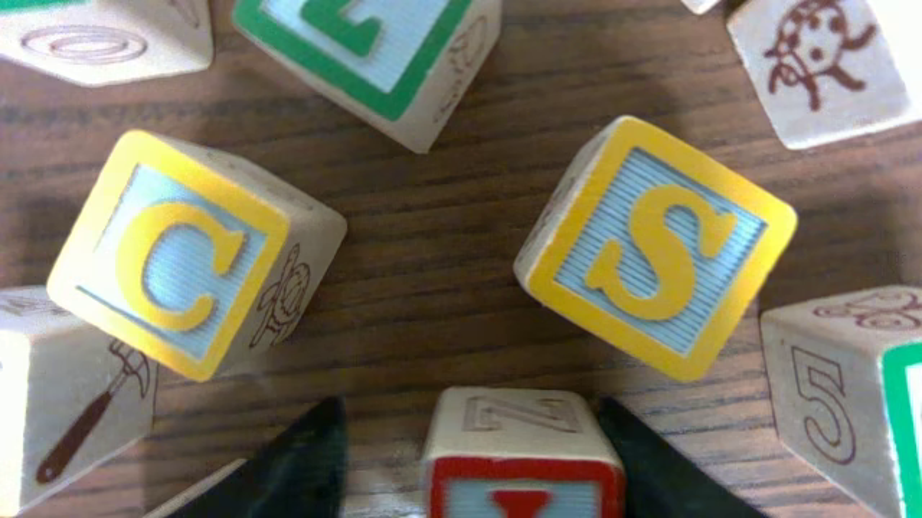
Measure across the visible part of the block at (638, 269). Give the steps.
Physical span ≈ 3.0 cm
Edge pixels: (599, 337), (706, 157)
Span in the image = √((706 - 599)² + (337 - 157)²) = 209 px
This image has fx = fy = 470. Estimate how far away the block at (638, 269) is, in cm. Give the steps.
Depth = focal length × physical span / span in the image = 470 × 3.0 / 209 = 6.7 cm
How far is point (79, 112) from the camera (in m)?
0.100
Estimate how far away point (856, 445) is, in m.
0.076
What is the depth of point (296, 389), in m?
0.102
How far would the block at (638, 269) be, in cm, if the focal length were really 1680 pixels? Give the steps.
Depth = focal length × physical span / span in the image = 1680 × 3.0 / 209 = 24.1 cm
